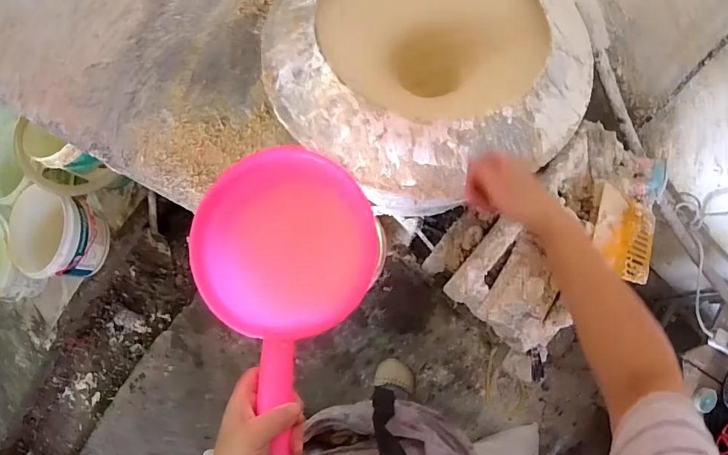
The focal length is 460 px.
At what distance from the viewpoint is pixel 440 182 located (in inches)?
24.06

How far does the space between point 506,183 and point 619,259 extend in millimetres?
338

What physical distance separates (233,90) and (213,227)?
20.17 inches

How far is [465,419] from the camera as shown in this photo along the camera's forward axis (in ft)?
4.26

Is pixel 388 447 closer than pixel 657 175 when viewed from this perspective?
Yes

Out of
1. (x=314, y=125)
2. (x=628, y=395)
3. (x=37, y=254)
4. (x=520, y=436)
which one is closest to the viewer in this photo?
(x=628, y=395)

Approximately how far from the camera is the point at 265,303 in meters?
0.42

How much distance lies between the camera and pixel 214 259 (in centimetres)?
42.9

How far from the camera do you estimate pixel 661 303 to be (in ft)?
3.91

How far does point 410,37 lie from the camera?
710 millimetres

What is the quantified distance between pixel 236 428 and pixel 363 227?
21.8cm

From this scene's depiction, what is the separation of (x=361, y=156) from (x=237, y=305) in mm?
273

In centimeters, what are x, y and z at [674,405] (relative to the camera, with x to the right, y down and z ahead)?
(23.8, 14.2, 28.2)

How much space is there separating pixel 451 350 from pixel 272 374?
1.00m

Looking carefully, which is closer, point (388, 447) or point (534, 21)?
point (388, 447)

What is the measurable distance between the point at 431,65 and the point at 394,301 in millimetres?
750

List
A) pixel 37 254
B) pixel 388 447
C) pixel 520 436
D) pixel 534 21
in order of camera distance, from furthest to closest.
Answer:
pixel 520 436
pixel 37 254
pixel 534 21
pixel 388 447

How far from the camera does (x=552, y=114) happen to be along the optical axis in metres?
0.60

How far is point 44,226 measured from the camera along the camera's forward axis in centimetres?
104.3

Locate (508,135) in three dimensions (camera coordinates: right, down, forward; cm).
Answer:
(19.0, -12.4, 58.8)

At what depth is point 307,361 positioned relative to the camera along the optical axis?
133.1 centimetres

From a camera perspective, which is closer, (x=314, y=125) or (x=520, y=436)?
(x=314, y=125)

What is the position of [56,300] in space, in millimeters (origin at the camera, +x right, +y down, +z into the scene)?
(-1054, 235, 1295)
